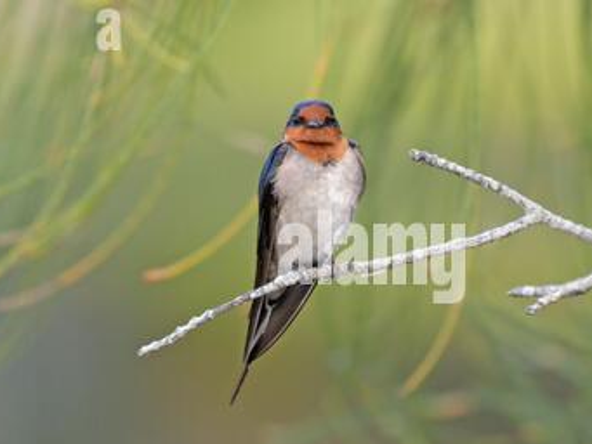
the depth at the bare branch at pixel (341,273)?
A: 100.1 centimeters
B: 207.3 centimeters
A
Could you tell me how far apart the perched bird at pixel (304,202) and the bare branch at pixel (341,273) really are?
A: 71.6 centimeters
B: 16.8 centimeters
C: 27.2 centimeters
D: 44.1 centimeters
C
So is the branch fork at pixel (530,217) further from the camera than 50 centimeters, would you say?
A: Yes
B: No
A
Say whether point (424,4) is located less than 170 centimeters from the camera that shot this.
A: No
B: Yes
B
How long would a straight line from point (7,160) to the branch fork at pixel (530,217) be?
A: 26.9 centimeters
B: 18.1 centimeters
A
